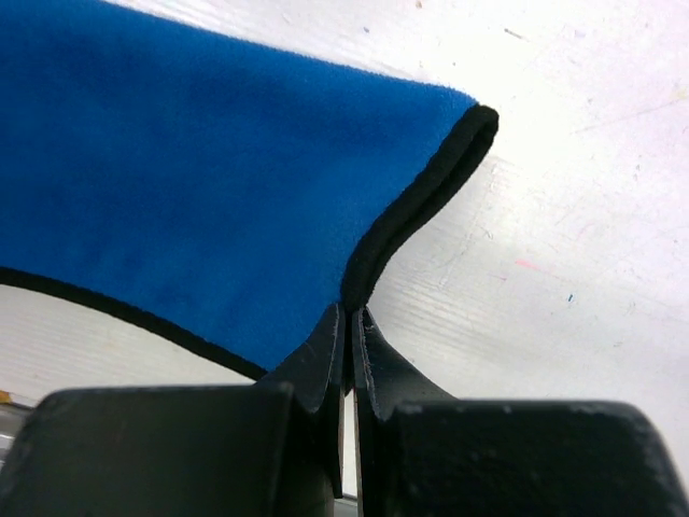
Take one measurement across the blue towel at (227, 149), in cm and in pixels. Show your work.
Actual size ≈ 15.5 cm
Opposite edges: (178, 343), (254, 44)
Apparent size = √((254 − 178)² + (343 − 44)²) = 309 px
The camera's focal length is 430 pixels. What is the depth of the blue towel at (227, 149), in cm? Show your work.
Depth = focal length × actual size ÷ apparent size = 430 × 15.5 ÷ 309 = 21.6 cm
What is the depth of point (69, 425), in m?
0.03
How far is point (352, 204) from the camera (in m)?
0.19
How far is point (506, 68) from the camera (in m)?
0.21
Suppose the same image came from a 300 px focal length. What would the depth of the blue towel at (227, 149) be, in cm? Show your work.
Depth = focal length × actual size ÷ apparent size = 300 × 15.5 ÷ 309 = 15.0 cm
